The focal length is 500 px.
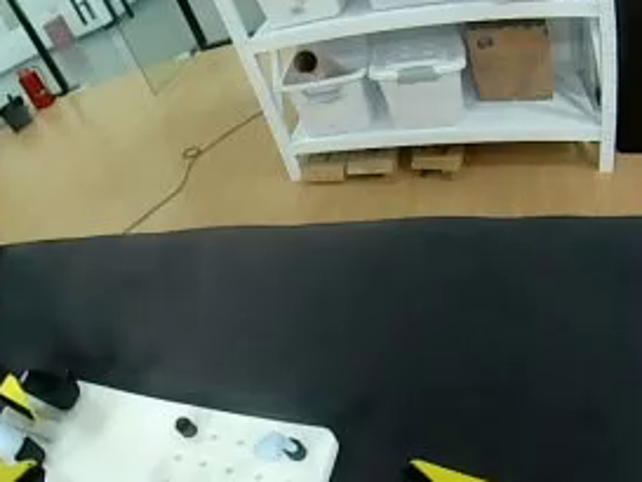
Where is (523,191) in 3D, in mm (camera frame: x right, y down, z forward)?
(651, -169, 1505)

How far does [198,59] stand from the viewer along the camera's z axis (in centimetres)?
330.5

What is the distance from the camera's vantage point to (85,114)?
3.231m

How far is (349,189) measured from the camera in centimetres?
175.2

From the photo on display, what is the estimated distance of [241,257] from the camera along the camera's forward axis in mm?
434

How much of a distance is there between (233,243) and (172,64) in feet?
11.098

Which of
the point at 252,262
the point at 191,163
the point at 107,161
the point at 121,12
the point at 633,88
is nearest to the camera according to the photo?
the point at 252,262

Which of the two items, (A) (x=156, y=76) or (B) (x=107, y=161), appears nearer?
(B) (x=107, y=161)

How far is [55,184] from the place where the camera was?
2.518 m

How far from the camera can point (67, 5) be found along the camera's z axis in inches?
129.44

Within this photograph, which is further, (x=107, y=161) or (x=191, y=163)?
(x=107, y=161)

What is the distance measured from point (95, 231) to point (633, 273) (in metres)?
2.090

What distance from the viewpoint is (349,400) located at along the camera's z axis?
0.999 ft

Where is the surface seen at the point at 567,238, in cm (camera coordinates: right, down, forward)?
(19.2, -0.6, 35.2)

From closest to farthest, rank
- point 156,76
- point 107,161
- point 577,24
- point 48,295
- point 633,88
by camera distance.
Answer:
point 48,295 → point 633,88 → point 577,24 → point 107,161 → point 156,76

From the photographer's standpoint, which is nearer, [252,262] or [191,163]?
[252,262]

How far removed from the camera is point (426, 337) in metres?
0.324

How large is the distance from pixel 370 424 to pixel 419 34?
4.995 ft

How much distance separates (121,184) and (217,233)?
2.005 meters

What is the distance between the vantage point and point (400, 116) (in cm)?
158.1

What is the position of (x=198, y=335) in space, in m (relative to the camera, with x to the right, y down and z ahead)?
(-0.096, 0.074, 0.379)

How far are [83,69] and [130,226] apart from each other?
2.531 metres

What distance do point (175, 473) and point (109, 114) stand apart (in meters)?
3.224
